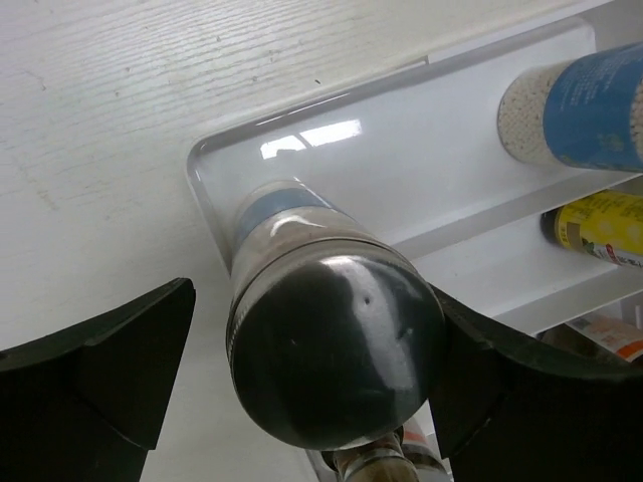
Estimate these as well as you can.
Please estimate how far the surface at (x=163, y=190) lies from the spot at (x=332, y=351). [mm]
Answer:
167
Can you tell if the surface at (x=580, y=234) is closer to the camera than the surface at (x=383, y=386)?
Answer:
no
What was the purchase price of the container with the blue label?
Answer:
The photo cannot show its price.
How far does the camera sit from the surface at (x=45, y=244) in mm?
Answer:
222
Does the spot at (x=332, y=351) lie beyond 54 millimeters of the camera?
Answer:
yes
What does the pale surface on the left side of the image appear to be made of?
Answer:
Wood or a wood-look laminate
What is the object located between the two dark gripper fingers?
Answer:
It is a container with a shiny, dark metallic lid.
